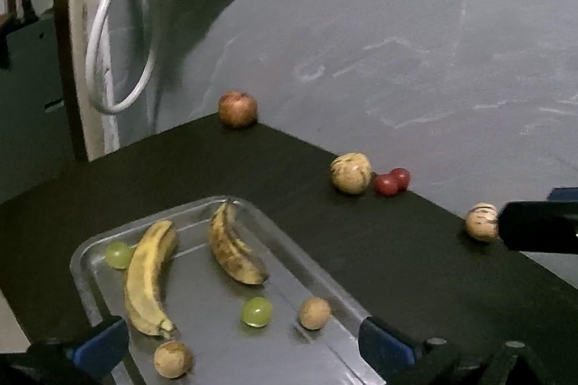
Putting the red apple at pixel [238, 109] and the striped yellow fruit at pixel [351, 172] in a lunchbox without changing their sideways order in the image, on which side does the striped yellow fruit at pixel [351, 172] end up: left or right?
right
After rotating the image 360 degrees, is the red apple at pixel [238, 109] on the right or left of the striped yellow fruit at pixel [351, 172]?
left
